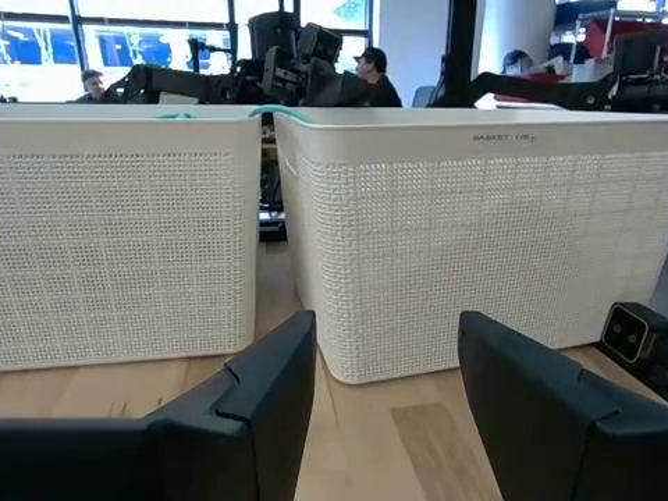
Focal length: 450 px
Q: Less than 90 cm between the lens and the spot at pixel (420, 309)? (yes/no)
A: Yes
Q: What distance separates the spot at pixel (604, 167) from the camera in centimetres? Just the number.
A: 36.2
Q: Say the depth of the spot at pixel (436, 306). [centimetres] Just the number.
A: 36.4
